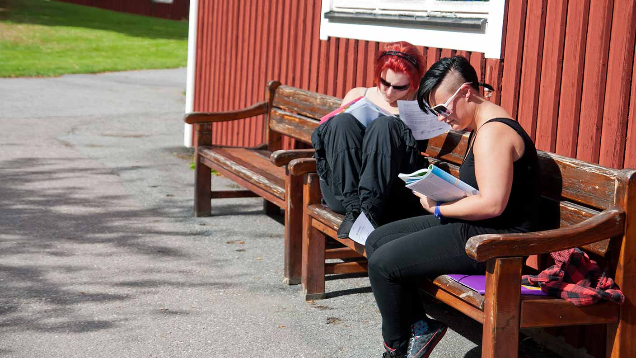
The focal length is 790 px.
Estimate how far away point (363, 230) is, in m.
4.090
